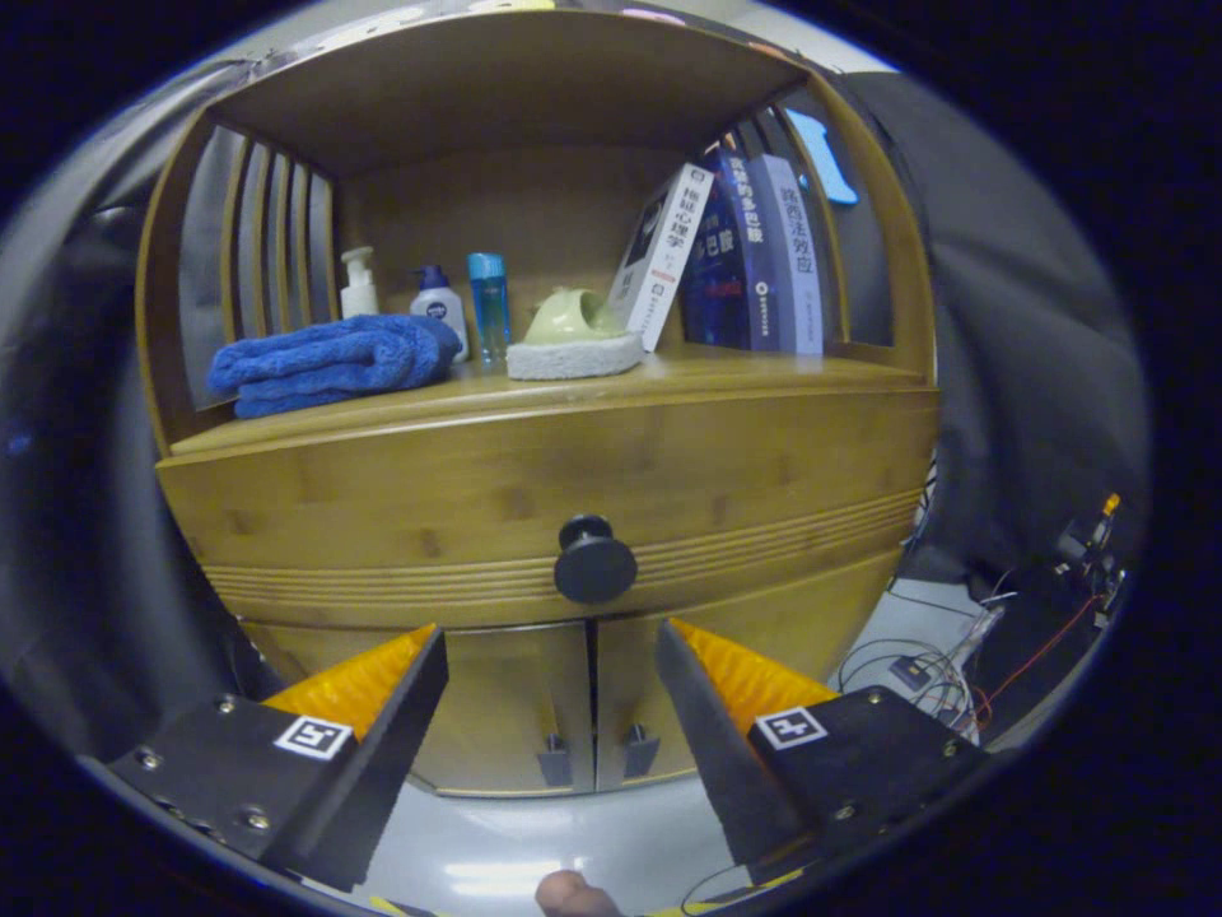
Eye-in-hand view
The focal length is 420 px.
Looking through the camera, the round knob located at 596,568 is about 0.190m away.
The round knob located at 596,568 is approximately 0.037m in width.
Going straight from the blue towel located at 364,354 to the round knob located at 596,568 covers 0.200m.
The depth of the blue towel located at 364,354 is 0.235m.
